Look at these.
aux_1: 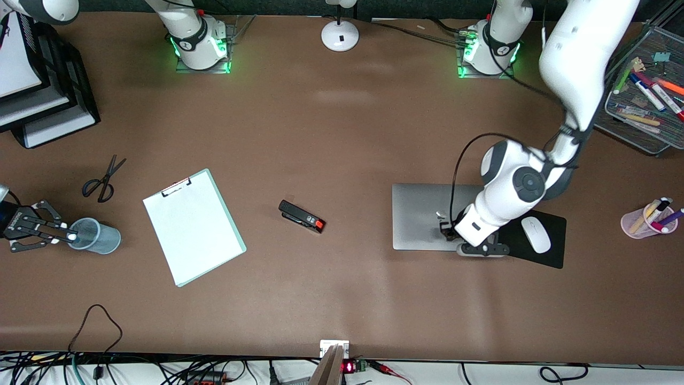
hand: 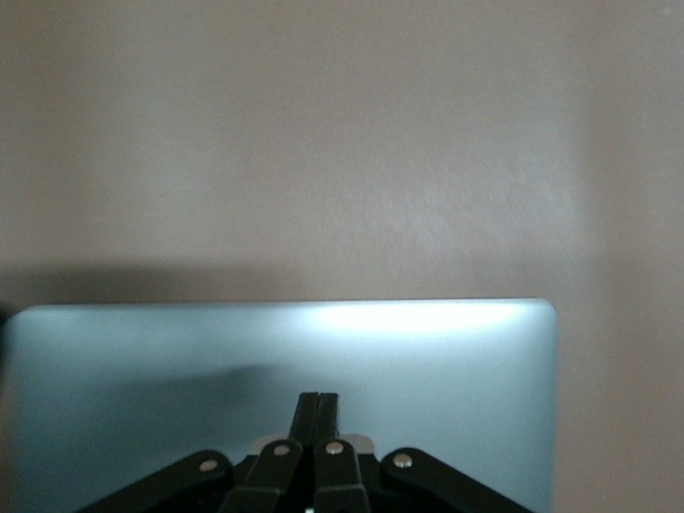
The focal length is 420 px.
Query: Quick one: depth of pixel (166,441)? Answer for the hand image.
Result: 220 mm
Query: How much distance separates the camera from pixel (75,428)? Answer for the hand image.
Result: 212 mm
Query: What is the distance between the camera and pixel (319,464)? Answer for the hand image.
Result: 108 mm
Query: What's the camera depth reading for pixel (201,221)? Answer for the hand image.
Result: 226 mm
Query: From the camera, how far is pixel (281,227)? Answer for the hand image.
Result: 233 mm
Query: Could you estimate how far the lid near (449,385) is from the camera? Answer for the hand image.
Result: 247 mm
